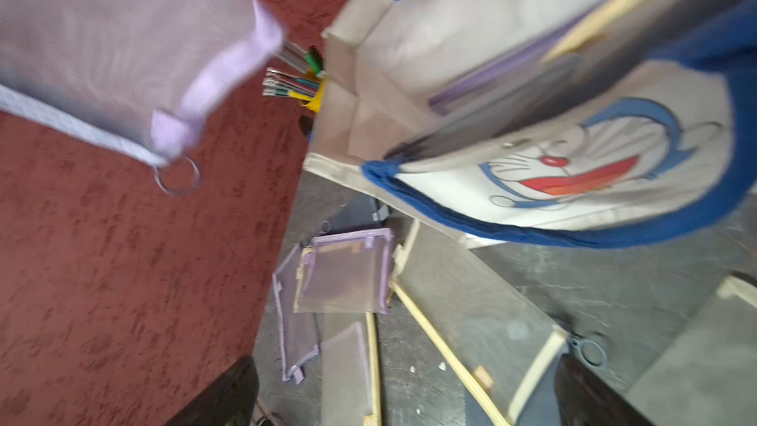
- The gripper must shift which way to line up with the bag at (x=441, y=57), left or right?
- Right, that's it.
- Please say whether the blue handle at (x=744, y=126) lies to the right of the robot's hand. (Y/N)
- Y
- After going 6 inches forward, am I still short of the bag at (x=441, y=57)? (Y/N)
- Y
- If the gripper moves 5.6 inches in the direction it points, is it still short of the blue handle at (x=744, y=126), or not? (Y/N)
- N
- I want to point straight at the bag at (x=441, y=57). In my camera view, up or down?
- Go up.
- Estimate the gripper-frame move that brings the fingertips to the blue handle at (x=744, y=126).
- You'd move 5.3 inches to the right, 2.4 inches up and 2.2 inches forward.
